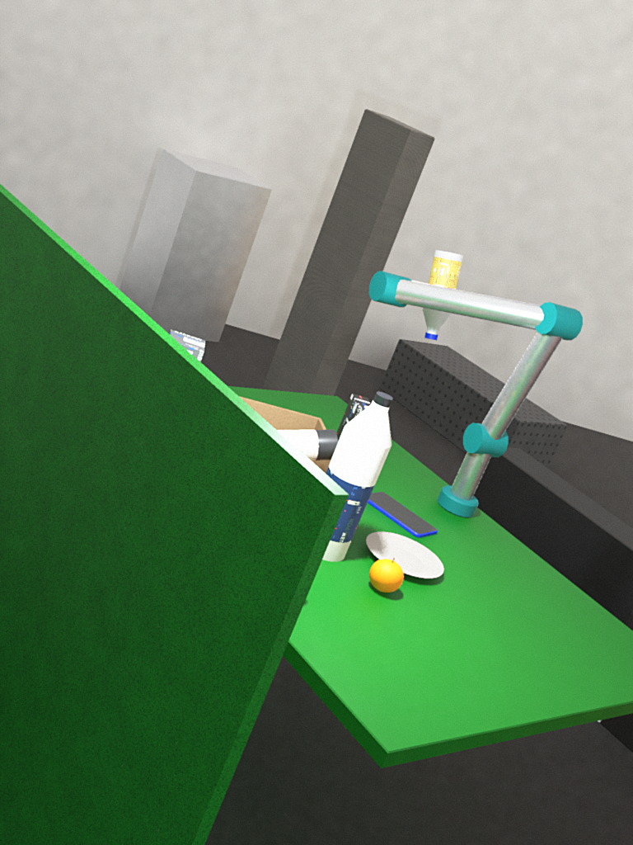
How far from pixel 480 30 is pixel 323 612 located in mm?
4026

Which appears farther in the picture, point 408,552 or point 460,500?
point 460,500

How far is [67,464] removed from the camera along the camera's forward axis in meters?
1.571

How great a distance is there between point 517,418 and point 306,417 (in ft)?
8.229

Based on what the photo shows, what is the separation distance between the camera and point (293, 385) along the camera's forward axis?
4001mm

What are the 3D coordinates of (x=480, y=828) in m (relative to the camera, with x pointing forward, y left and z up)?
(2.473, -0.375, -0.925)

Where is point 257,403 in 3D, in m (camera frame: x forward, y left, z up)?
(2.323, 0.126, 0.040)

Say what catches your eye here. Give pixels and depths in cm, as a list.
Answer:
- plate (405, 554): 206.4 cm
- phone (400, 515): 221.7 cm

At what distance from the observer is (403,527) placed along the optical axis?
85.82 inches

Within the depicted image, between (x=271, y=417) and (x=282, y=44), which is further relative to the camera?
(x=282, y=44)

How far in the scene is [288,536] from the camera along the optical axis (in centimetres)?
118.6

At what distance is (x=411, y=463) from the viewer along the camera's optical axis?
2549mm

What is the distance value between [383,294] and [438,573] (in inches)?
24.57

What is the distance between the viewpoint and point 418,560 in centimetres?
205.7

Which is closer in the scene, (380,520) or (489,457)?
(380,520)

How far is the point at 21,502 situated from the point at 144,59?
3628 millimetres

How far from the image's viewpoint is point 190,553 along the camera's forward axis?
1.325m

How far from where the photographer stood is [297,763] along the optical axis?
8.039 feet
